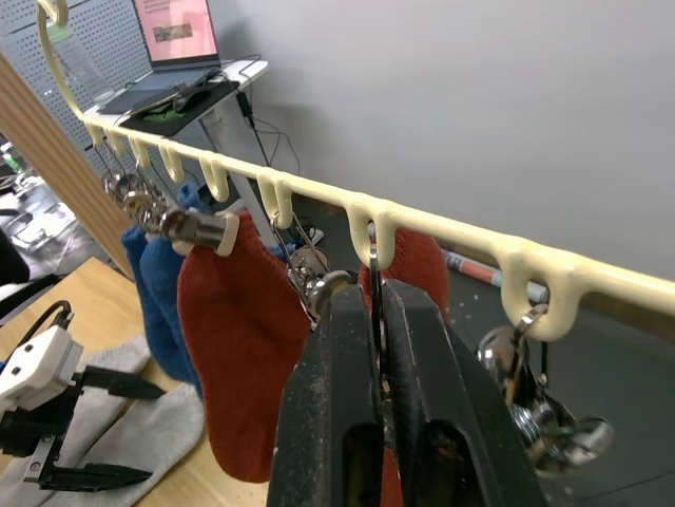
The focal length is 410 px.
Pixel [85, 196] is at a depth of 18.3 in.
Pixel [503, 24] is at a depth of 30.5 in.
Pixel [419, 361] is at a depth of 2.6 in.
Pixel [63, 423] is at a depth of 12.1 in.
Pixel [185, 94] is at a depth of 42.8 in.
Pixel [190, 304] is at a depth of 7.7 in.
